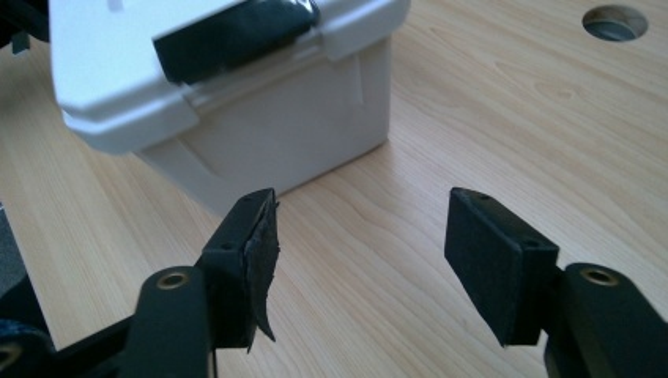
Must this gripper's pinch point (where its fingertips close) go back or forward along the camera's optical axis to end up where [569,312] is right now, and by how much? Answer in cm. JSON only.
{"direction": "back", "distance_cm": 5.0}

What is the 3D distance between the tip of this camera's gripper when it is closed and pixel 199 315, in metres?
0.065

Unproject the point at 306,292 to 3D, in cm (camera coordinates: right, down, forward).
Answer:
(-1.9, 7.1, 23.6)

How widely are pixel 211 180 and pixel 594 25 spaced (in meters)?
0.357

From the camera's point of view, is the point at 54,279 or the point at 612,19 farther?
the point at 612,19

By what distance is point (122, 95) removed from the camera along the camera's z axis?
14.6cm

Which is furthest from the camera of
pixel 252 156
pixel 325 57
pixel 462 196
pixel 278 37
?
pixel 252 156

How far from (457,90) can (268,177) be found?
7.10 inches

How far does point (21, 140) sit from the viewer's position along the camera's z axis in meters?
0.363

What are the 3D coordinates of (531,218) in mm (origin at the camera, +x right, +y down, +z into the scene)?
(136, 20, 234)

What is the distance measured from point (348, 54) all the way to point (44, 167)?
0.339 metres

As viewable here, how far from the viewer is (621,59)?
28.3 centimetres

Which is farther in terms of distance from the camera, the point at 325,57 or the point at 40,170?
the point at 40,170

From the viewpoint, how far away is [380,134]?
264 mm

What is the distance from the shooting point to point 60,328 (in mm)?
253

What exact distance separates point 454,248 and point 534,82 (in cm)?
25.8

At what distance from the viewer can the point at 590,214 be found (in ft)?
0.750

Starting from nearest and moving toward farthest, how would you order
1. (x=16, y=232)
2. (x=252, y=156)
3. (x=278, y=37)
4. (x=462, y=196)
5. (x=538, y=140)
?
(x=462, y=196)
(x=278, y=37)
(x=252, y=156)
(x=538, y=140)
(x=16, y=232)

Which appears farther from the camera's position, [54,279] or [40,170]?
[40,170]

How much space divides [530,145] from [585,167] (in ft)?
0.128

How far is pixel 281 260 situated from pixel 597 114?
0.267 metres

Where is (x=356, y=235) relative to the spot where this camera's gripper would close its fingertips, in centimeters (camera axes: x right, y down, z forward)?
(0.8, 2.8, 13.7)

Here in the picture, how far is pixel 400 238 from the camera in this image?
0.243m

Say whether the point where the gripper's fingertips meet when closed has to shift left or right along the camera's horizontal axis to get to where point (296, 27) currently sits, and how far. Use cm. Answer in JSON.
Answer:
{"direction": "left", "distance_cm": 2.4}

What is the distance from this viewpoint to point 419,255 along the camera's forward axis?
0.235 meters

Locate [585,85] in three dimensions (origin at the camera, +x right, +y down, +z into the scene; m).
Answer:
(0.205, -0.084, 0.277)

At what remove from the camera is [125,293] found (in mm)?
258
